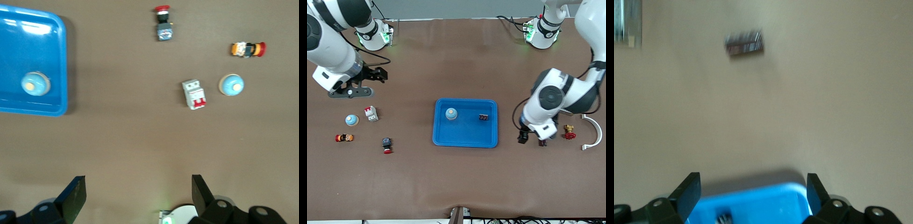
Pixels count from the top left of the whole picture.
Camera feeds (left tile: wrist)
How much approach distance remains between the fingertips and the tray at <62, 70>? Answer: Around 31.9 centimetres.
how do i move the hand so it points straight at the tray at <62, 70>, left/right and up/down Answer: Left by 21.2 centimetres / up by 13.4 centimetres.
